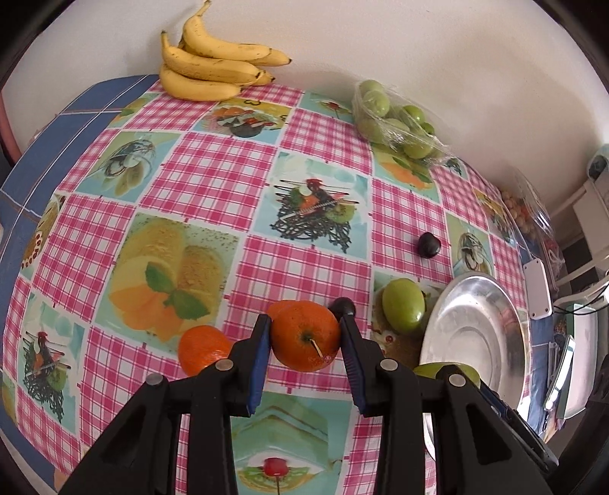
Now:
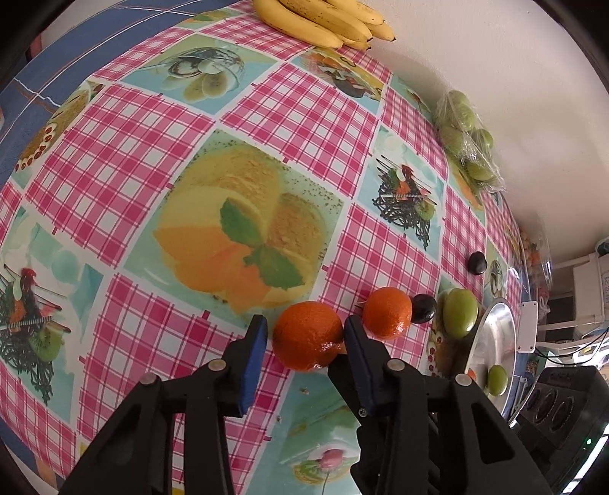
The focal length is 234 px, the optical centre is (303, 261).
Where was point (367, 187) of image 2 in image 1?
[264, 215]
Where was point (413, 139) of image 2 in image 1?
[322, 149]
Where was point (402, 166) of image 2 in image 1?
[307, 181]
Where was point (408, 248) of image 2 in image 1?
[319, 257]
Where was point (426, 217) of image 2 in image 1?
[343, 220]
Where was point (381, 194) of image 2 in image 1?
[280, 217]
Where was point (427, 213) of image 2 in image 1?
[344, 215]
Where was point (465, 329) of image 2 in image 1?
[412, 321]
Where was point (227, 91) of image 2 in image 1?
[143, 178]
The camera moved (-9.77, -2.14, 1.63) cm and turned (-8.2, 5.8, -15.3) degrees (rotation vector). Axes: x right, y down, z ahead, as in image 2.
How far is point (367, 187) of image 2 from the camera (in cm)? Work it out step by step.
Same point in image 1: (264, 215)
Lens distortion: small
Corrected for the turn = (264, 215) rotated by (8.2, -5.8, 15.3) degrees = (256, 165)
Shift in x = 256 - 367 = -111 px
Pixels from centre = 256 - 303 = -47 px
Depth = (focal length · move right - pixels from centre · move ahead) / shift = (234 · (-9.77) - (-47) · 1.63) / (-111) = (-2286.18 - (-76.61)) / (-111) = -2209.57 / (-111) = 19.9 cm
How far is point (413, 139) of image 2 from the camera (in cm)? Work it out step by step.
Same point in image 1: (322, 149)
Lens distortion: too large to triangulate
Depth ≈ 24.2 cm
